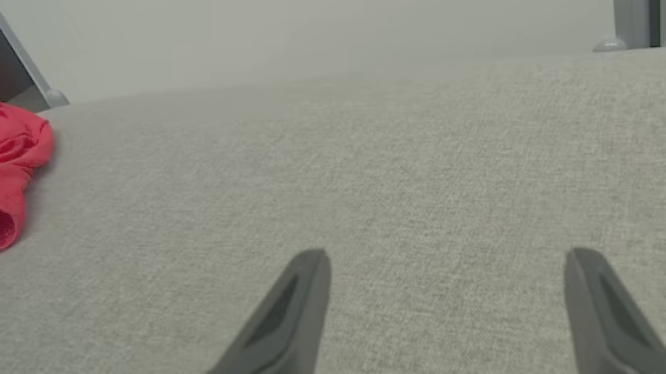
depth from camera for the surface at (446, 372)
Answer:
14.9 centimeters
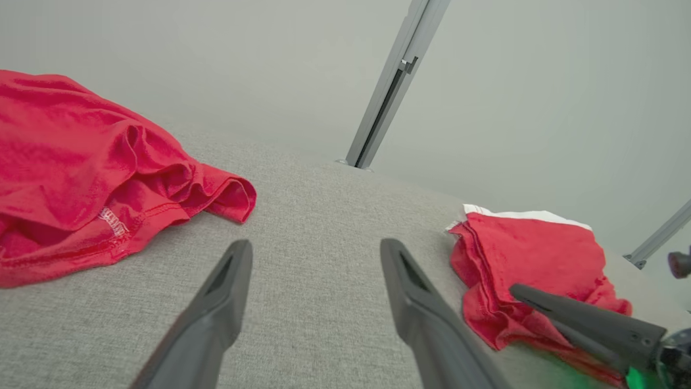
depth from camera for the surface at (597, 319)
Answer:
19.4 centimeters
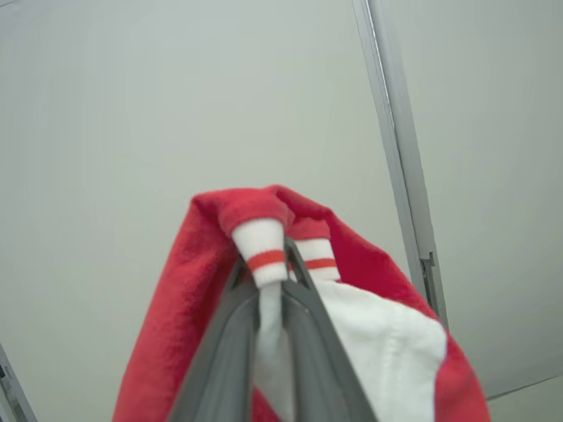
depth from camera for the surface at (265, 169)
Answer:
59.8 centimeters
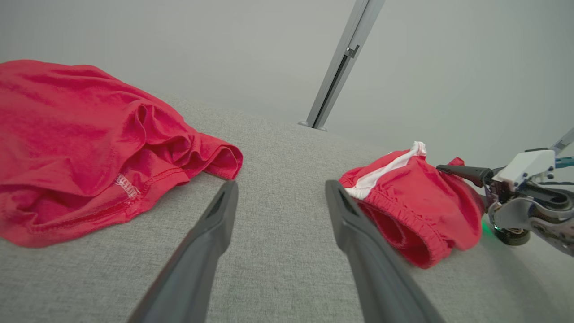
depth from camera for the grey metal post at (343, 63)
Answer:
64.9 centimeters
